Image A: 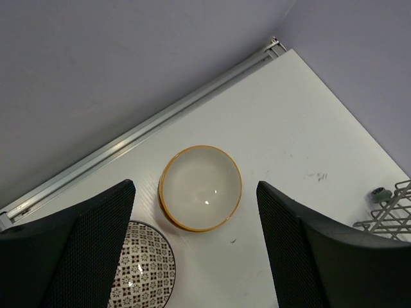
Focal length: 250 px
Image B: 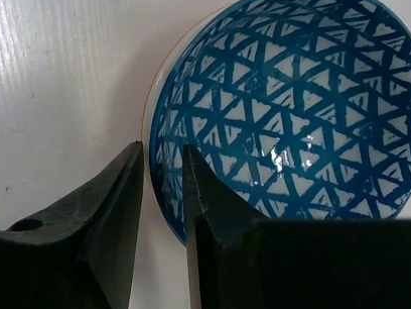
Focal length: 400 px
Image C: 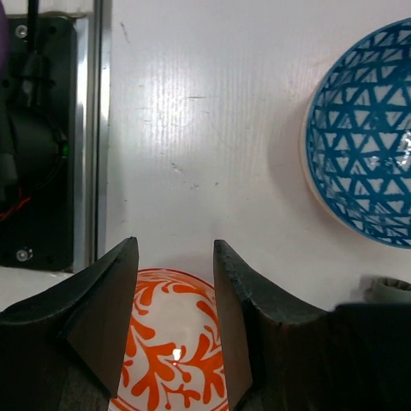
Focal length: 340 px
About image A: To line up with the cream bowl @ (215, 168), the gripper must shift right.
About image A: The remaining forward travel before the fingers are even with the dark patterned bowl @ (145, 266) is 1 centimetre.
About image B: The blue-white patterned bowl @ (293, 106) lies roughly 9 centimetres from the fingertips.
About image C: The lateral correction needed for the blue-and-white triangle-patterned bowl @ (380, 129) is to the right.
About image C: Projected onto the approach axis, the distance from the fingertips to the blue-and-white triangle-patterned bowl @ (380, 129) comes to 9 centimetres.
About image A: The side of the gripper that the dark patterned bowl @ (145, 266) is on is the left.
